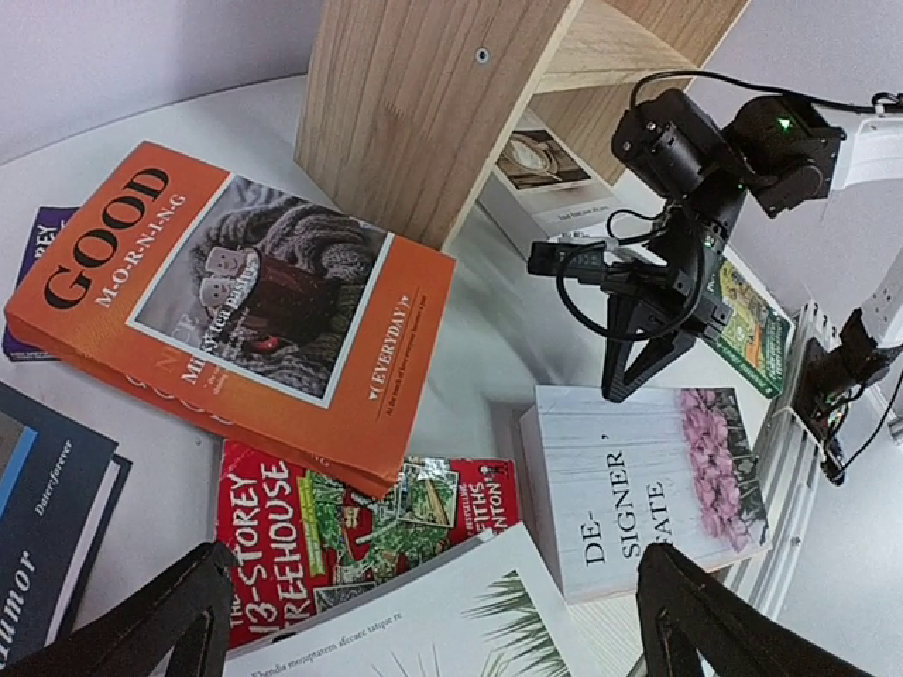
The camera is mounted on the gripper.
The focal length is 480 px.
Question: Fill the blank with left or right so the sentence is incorrect for the camera view: 'The gripper is not to the ___ of the white book near (635, 473).'
Return JSON.
Answer: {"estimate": "left"}

Question: Which of the dark book near (61, 480) or the white book near (635, 473) could the wrist camera touch with a longer straight move? Return JSON.
Answer: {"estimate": "the white book"}

Question: For a narrow frame that holds only half the photo, right or left, which half should go in so the dark book near (61, 480) is included? Return JSON.
Answer: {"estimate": "left"}

Question: Rebuilding this photo as paper cutout layers, should the white book near (635, 473) be placed behind the dark book near (61, 480)? Return JSON.
Answer: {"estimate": "yes"}

Question: To check whether a tray fits between them, you run a ruler from the white book near (635, 473) toward the dark book near (61, 480). Which way in the picture does it point, right or left? Return JSON.
Answer: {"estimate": "left"}

